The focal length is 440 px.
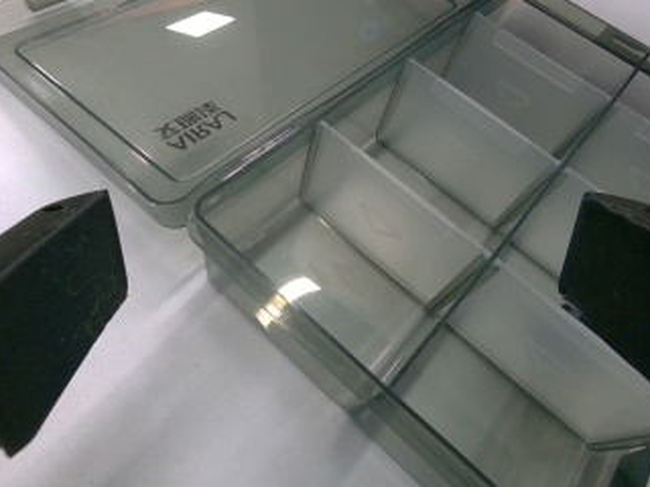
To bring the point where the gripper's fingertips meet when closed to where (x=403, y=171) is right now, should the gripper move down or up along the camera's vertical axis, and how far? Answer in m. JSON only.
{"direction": "up", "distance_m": 0.025}

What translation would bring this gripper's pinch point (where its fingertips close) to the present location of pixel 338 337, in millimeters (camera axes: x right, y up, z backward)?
(2, -35, -36)

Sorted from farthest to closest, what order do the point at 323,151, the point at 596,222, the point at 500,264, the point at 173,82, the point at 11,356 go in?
the point at 173,82
the point at 323,151
the point at 500,264
the point at 596,222
the point at 11,356

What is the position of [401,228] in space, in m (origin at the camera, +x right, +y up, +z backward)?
(0.023, 0.005, -0.137)

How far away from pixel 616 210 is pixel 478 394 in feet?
0.274

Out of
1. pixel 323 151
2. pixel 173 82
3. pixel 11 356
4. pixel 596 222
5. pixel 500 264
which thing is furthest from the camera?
pixel 173 82

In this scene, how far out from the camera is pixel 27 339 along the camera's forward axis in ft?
0.204

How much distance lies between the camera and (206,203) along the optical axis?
11.2cm

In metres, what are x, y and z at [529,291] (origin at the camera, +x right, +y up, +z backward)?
(0.053, -0.012, -0.116)

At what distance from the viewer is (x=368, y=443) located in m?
0.131

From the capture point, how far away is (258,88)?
0.189 meters

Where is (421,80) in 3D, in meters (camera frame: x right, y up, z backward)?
(0.034, 0.058, -0.156)

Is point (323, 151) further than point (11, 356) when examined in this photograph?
Yes

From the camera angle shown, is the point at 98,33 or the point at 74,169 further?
the point at 98,33

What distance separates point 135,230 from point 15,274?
9.3 cm

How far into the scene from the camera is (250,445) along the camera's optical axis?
12.4 cm

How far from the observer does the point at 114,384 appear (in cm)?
12.4

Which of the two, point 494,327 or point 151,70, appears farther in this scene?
point 151,70

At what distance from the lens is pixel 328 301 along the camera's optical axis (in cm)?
15.0

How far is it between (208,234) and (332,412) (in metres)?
0.066

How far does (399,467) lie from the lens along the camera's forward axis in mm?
129

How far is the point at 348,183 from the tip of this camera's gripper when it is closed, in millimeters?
37

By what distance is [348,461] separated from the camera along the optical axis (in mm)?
127

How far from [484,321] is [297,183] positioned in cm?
7.8

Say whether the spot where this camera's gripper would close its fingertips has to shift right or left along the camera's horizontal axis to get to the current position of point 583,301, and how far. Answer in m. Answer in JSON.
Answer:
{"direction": "right", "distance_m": 0.050}

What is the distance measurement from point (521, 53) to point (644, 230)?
128mm

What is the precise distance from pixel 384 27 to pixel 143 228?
0.165m
